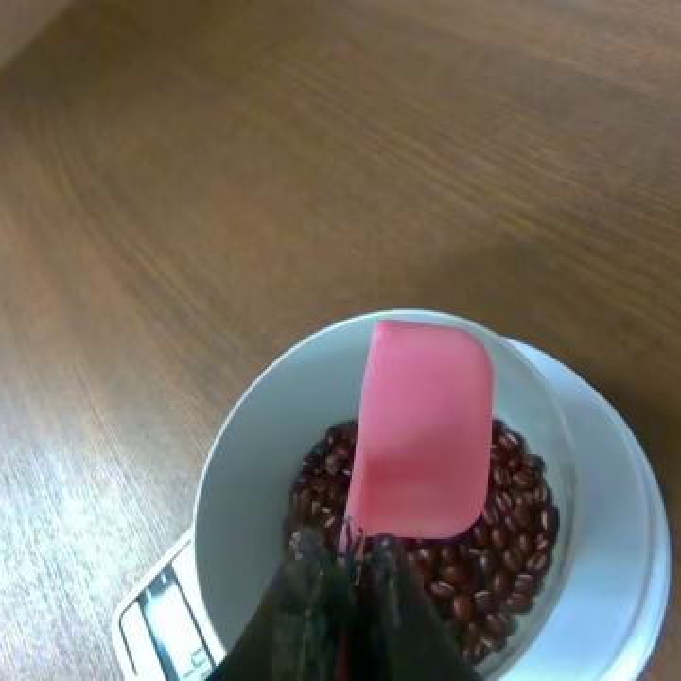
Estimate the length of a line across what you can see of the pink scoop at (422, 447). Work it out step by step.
True span ≈ 3.5 cm
Opposite edges: (411, 536), (439, 326)
Span in the image = √((439 - 411)² + (536 - 326)²) = 212 px
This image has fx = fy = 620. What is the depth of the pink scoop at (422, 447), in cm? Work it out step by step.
Distance from the camera = focal length × true span / span in the image = 620 × 3.5 / 212 = 10.2 cm
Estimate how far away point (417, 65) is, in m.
0.409
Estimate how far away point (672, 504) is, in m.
0.220
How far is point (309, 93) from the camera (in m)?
0.448
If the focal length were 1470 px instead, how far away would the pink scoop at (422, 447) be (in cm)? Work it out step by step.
Distance from the camera = focal length × true span / span in the image = 1470 × 3.5 / 212 = 24.3 cm
